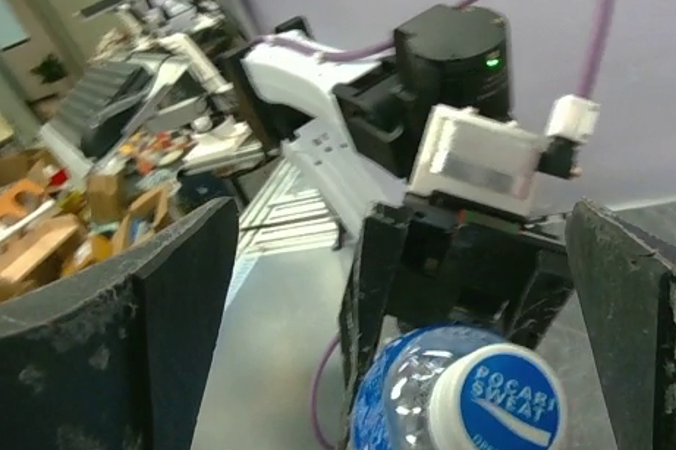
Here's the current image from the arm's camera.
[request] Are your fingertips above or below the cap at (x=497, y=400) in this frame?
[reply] above
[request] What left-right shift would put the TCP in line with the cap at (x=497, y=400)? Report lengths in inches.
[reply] right by 0.9
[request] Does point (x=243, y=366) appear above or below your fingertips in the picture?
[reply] below
